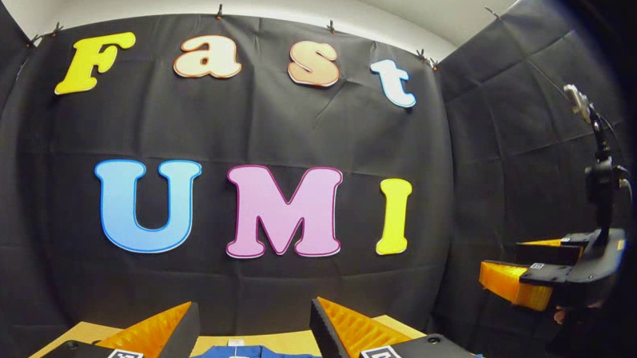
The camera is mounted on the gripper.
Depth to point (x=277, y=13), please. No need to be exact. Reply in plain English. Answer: Roughly 90 cm.
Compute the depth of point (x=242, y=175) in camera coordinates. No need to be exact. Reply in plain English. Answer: Maybe 72 cm.
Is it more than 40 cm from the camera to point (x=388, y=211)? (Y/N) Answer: Y
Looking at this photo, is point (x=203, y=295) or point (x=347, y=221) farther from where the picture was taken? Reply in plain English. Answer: Probably point (x=347, y=221).
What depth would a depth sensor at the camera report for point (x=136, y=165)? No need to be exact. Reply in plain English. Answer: Around 59 cm.
